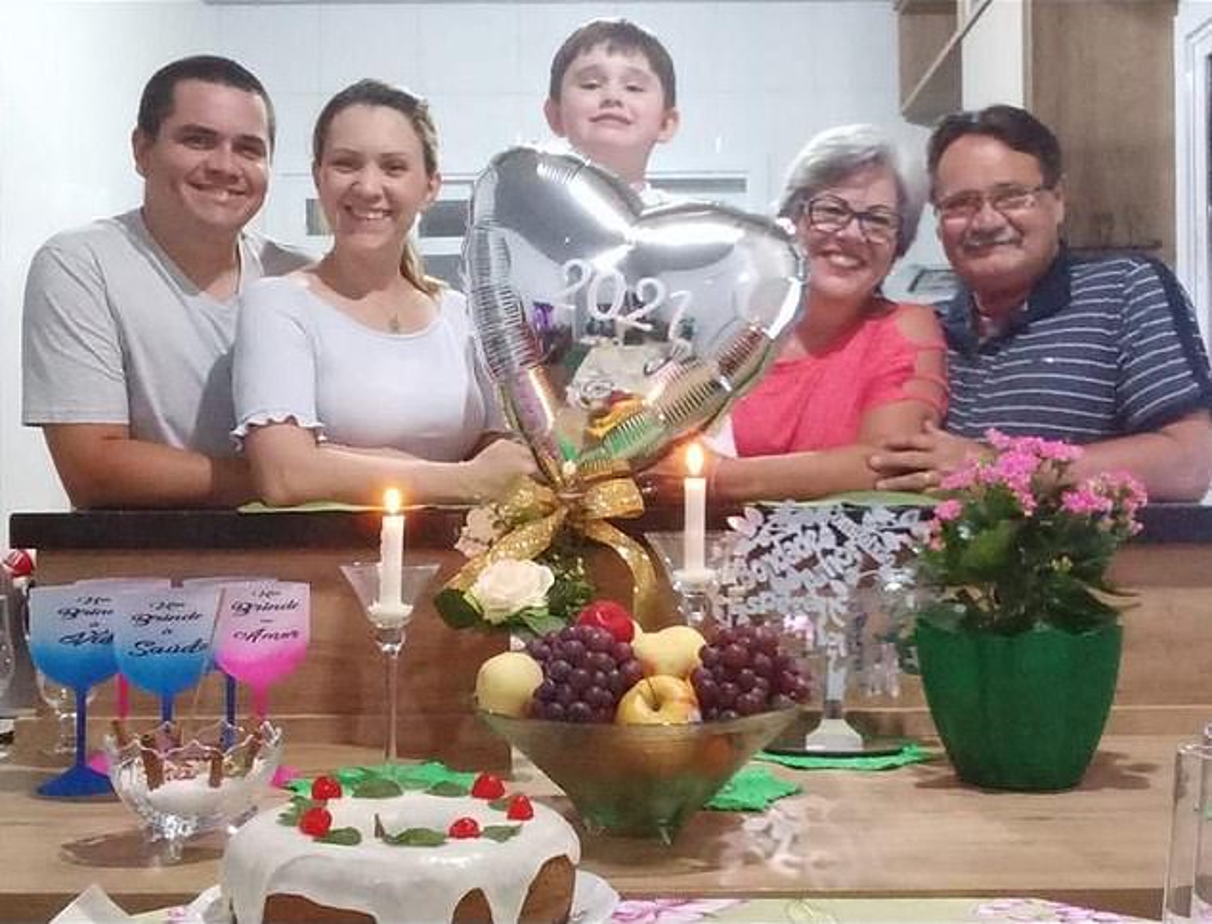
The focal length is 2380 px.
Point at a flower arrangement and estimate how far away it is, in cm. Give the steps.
Location: (1025, 540)
Endpoints: (918, 615), (1134, 479)
Size in pixels = √((1134 - 918)² + (615 - 479)²) = 255 px
Real size ≈ 25.3 cm
Depth = focal length × real size / size in pixels = 2380 × 25.3 / 255 = 236.1 cm
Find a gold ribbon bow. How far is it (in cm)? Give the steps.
Location: (584, 521)
Endpoints: (501, 517), (641, 546)
Size in pixels = √((641 - 501)² + (546 - 517)²) = 143 px
Real size ≈ 15.1 cm
Depth = focal length × real size / size in pixels = 2380 × 15.1 / 143 = 251.3 cm
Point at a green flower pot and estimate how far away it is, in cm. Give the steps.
Location: (1019, 701)
Endpoints: (926, 693), (1109, 708)
Size in pixels = √((1109 - 926)² + (708 - 693)²) = 184 px
Real size ≈ 18.3 cm
Depth = focal length × real size / size in pixels = 2380 × 18.3 / 184 = 236.7 cm
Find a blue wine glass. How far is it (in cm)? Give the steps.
Location: (73, 666)
Endpoints: (67, 588), (81, 794)
Size in pixels = √((81 - 67)² + (794 - 588)²) = 206 px
Real size ≈ 20.8 cm
Depth = focal length × real size / size in pixels = 2380 × 20.8 / 206 = 240.3 cm
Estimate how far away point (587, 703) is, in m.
2.143
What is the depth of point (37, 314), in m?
2.914
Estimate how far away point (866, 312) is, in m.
2.993
